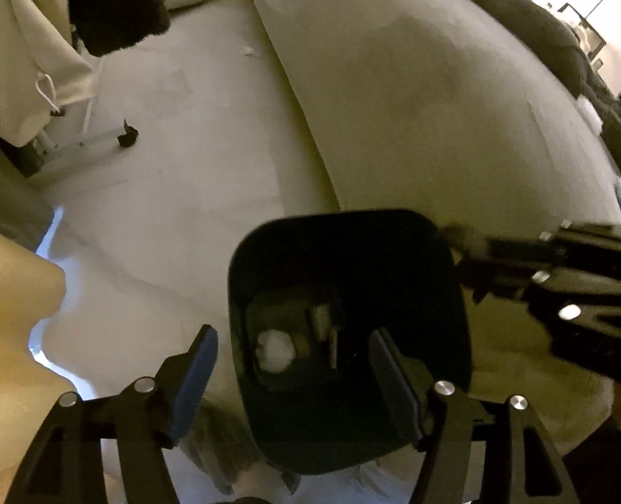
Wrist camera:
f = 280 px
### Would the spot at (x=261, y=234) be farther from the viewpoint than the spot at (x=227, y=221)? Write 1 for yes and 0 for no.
0

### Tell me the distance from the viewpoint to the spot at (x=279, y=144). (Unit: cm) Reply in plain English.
The depth of the spot at (x=279, y=144) is 58.8 cm.

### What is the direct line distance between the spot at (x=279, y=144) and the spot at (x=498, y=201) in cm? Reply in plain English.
Between the spot at (x=279, y=144) and the spot at (x=498, y=201), the distance is 48.9 cm.

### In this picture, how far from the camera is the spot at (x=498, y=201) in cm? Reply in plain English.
The scene depth at the spot at (x=498, y=201) is 20.5 cm.

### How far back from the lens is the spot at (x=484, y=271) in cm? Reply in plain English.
From the viewpoint of this photo, the spot at (x=484, y=271) is 11.9 cm away.

